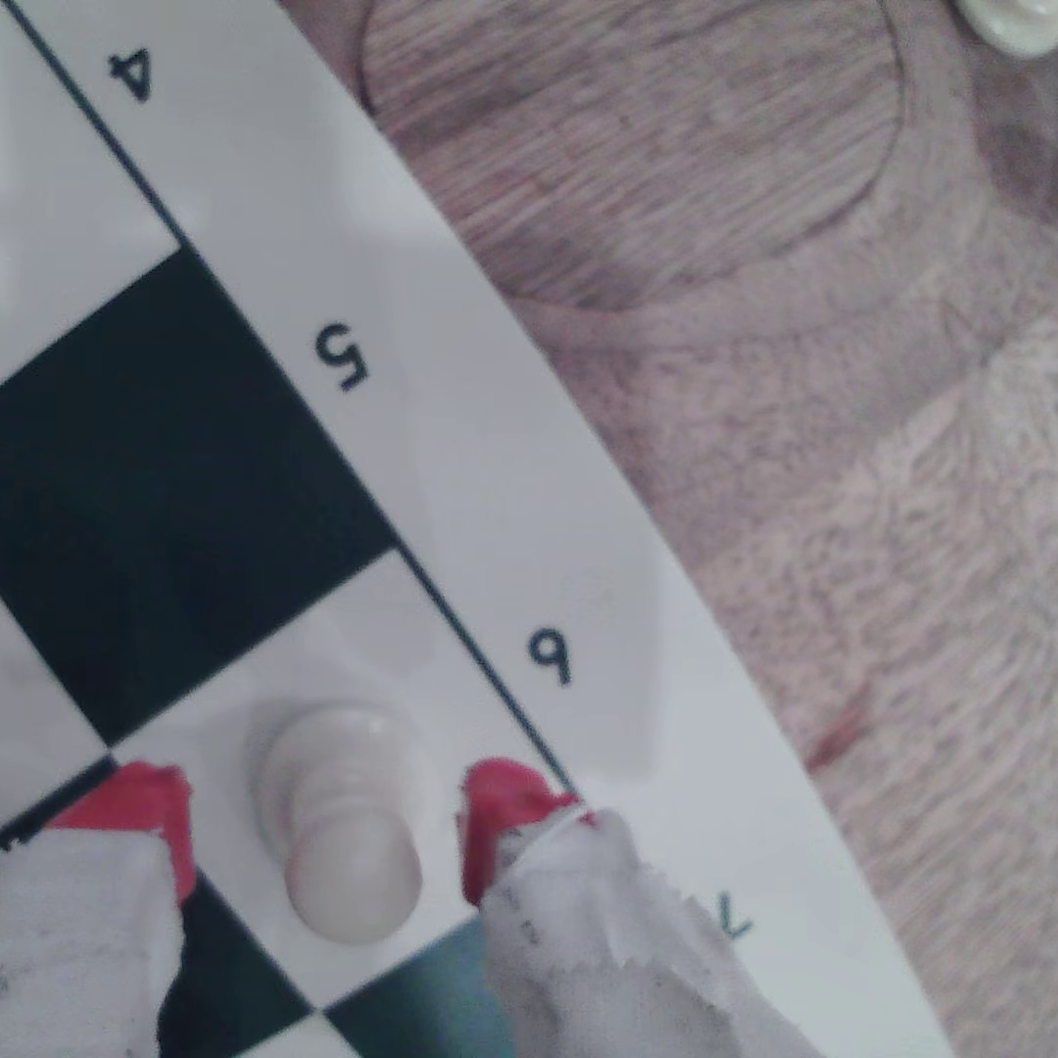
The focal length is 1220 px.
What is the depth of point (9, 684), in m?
0.119
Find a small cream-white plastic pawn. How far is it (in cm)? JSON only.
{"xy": [341, 814], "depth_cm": 10.0}
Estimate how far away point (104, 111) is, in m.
0.114
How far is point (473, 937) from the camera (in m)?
0.123
